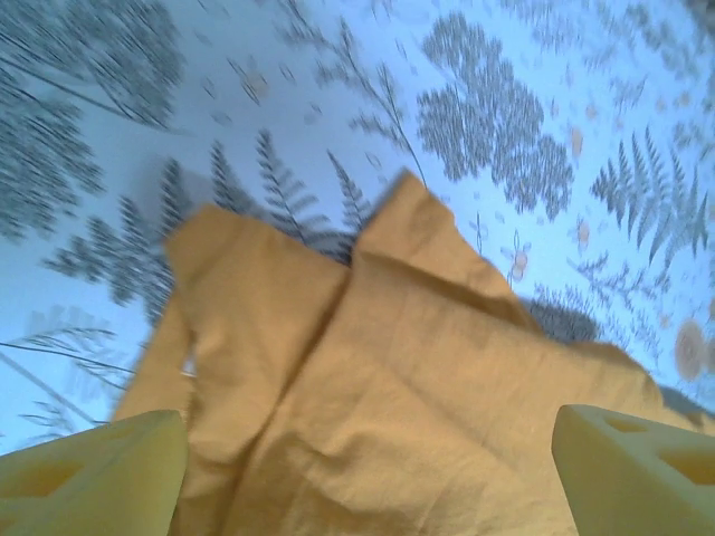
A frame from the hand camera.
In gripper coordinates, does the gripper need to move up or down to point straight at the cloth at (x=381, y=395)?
Move the gripper down.
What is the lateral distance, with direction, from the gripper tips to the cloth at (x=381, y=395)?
Approximately 0.2 inches to the right.
